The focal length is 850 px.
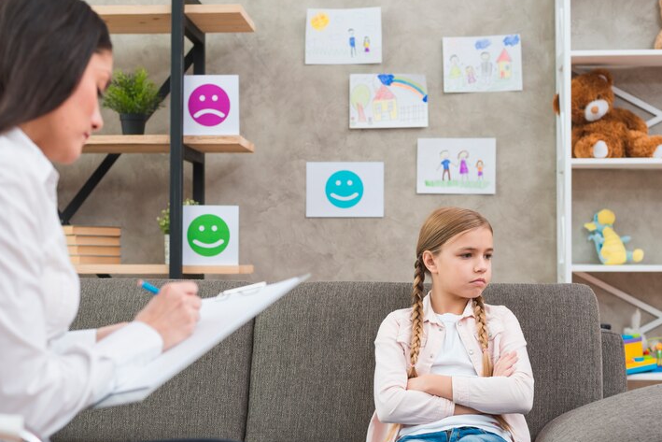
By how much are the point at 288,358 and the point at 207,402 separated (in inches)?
8.7

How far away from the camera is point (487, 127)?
3409 mm

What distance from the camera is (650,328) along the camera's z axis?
11.1ft

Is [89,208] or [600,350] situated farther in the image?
[89,208]

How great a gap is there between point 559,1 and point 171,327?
2700mm

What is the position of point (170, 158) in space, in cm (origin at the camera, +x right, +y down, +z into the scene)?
(-59, -23, 311)

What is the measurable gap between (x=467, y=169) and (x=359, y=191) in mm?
440

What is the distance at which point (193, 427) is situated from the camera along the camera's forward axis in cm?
203

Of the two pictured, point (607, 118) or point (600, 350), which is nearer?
point (600, 350)

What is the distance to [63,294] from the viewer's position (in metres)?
1.01

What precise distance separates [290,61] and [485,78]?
0.79 metres

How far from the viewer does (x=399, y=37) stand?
3464mm

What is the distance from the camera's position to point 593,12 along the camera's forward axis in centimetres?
343

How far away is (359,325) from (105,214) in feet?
5.96

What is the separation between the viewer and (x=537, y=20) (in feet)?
11.2

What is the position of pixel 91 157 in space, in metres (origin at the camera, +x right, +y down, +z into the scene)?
(-1.02, -0.27, 3.58)

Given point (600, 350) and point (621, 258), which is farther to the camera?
point (621, 258)

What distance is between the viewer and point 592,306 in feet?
6.76

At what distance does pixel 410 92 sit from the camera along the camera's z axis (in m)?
3.43

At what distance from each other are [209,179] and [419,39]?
1.03 metres

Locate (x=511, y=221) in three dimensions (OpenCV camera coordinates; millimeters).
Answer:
(716, 4, 3398)
